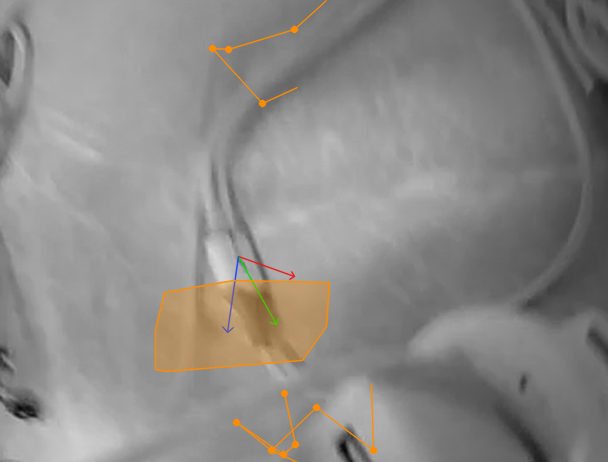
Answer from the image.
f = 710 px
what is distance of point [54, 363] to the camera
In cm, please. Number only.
30.7
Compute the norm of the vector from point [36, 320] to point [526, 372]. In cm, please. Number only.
25.8
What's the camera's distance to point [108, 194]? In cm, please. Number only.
29.9
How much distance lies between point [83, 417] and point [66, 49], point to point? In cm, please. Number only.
19.4
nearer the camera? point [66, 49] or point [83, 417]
point [83, 417]
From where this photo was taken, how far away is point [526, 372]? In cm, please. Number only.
13.9
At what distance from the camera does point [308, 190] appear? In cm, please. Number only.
22.4
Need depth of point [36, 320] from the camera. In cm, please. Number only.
32.5
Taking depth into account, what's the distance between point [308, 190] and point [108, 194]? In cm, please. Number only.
11.5
